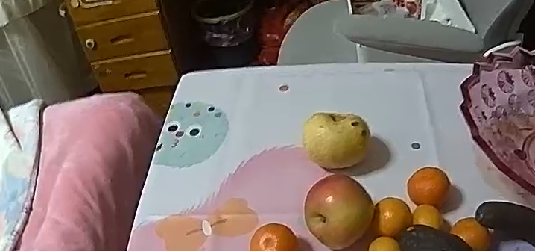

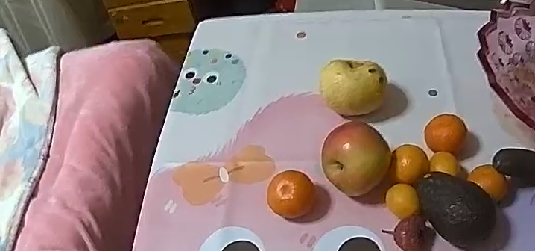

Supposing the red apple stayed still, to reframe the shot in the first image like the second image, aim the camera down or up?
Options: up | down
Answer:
down
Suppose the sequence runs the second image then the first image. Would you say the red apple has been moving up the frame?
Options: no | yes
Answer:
no
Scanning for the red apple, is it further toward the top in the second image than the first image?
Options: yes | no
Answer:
yes
